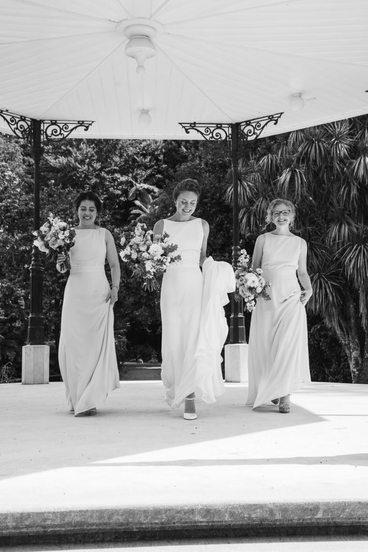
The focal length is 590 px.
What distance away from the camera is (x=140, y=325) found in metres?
20.2

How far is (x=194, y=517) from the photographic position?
2.55m

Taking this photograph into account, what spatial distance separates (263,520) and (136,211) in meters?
18.2

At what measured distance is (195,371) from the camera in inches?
207

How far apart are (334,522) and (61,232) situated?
3.72 m

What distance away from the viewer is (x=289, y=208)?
5938mm

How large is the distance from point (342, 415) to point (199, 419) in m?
1.33

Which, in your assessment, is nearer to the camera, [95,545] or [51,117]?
[95,545]

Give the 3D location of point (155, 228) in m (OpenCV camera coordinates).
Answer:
(-0.27, -0.46, 5.68)

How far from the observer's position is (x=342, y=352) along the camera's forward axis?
1709 centimetres

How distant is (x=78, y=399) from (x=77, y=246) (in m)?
1.45

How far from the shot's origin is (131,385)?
8.55 metres

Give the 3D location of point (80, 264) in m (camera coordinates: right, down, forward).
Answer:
(-1.00, -0.11, 5.72)

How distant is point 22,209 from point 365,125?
9.84 metres

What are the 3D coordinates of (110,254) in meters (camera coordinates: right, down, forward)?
(-0.73, -0.22, 5.86)

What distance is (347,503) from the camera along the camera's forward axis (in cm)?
261

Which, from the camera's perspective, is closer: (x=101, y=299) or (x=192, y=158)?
(x=101, y=299)

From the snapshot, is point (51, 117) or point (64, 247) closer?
point (64, 247)

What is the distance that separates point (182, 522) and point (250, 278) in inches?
131

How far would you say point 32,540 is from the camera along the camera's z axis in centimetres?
256

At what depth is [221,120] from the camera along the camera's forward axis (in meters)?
9.05

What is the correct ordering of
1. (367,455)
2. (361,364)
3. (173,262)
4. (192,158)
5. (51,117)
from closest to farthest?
(367,455)
(173,262)
(51,117)
(361,364)
(192,158)

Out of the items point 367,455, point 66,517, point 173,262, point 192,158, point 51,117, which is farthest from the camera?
point 192,158
